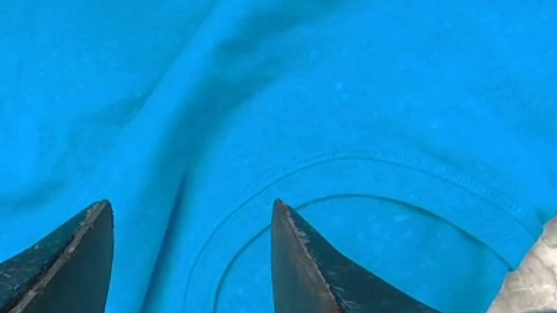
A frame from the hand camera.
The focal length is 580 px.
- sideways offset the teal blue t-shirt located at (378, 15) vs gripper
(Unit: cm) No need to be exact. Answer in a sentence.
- The lateral offset of the teal blue t-shirt located at (378, 15) from the gripper fingertips is 9 cm right.
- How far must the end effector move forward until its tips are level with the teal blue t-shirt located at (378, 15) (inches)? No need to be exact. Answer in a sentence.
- The gripper's remaining advance to be level with the teal blue t-shirt located at (378, 15) is 6 in.
